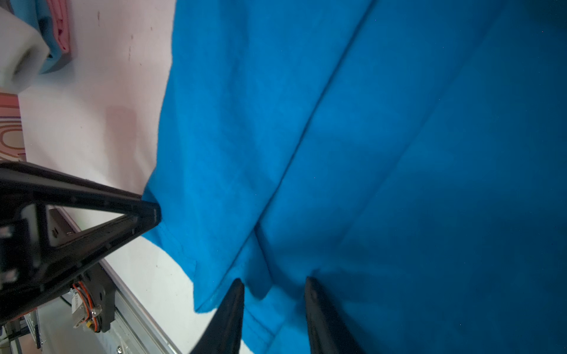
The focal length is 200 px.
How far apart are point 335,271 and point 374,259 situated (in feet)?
0.057

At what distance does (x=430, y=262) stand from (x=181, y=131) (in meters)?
0.126

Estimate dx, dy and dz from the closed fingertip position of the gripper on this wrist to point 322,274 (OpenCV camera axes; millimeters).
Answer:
(24, -8, -3)

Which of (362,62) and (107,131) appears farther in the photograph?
(107,131)

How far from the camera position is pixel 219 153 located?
0.316ft

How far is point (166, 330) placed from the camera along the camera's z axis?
17.9cm

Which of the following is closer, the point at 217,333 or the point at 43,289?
the point at 217,333

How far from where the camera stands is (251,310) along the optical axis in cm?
11.7

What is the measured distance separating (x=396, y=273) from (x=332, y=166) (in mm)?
45

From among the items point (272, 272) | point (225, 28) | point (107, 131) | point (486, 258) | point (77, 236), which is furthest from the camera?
point (107, 131)

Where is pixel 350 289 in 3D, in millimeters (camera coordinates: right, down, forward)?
(34, 46, 86)

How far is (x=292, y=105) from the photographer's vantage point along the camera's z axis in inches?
3.09

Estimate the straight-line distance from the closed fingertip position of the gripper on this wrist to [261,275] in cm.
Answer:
1.4

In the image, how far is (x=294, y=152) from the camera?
84 mm

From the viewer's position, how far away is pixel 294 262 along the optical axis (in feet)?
0.323

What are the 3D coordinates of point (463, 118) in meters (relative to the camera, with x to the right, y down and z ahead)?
(0.057, -0.016, 0.059)

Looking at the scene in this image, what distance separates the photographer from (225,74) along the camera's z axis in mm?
86

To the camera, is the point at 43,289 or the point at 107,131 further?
the point at 107,131

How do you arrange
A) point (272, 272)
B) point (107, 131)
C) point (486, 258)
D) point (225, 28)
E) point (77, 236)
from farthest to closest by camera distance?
point (107, 131) → point (77, 236) → point (272, 272) → point (225, 28) → point (486, 258)

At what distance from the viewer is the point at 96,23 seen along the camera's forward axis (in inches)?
6.52

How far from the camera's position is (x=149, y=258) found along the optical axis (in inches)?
7.04

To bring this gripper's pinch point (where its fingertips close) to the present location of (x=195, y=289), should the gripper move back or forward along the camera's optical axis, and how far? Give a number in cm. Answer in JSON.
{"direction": "forward", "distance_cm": 4.5}

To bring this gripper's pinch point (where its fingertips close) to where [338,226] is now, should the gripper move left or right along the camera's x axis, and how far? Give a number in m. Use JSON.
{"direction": "right", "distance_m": 0.030}

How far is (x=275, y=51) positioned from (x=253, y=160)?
0.043 meters

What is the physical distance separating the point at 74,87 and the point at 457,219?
0.319m

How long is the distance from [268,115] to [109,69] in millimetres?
168

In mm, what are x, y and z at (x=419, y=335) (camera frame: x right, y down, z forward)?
(56, 57, 75)
